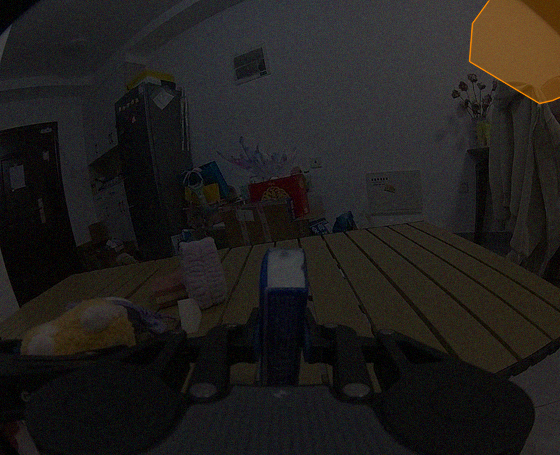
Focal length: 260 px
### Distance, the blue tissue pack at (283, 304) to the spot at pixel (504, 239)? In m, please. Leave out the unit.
2.33

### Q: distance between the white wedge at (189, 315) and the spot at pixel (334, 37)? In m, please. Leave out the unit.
2.32

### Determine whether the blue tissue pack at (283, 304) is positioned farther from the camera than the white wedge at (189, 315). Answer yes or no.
No.

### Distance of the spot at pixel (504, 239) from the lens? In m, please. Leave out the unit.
1.55

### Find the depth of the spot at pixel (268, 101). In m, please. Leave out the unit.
1.99

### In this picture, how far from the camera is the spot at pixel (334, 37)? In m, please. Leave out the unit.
1.58

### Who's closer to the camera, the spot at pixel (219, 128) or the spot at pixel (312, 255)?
spot at pixel (312, 255)

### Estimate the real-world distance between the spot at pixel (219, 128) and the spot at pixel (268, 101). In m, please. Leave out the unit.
0.55

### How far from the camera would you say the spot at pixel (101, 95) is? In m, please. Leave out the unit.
2.30

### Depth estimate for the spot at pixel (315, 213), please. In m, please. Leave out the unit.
1.69

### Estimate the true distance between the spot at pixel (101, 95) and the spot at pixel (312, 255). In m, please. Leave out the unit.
3.63

